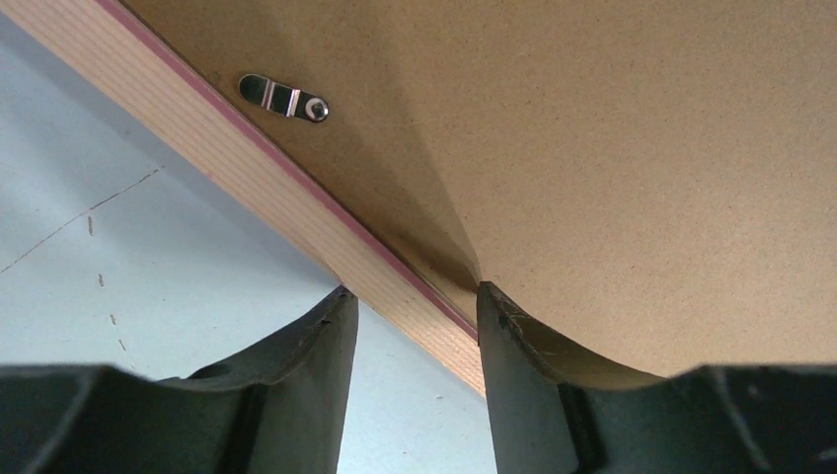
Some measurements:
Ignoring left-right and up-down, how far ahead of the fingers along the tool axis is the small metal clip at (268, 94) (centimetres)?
That'd be 2.4 cm.
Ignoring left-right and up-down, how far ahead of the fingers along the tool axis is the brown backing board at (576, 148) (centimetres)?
That'd be 3.5 cm.
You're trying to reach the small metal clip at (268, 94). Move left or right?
Left, no doubt.
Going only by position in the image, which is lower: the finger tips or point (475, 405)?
In the image, point (475, 405) appears lower than the finger tips.
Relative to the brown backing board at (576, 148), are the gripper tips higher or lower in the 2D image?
The gripper tips are lower in the 2D image.
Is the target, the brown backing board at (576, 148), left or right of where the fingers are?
Right, that's it.
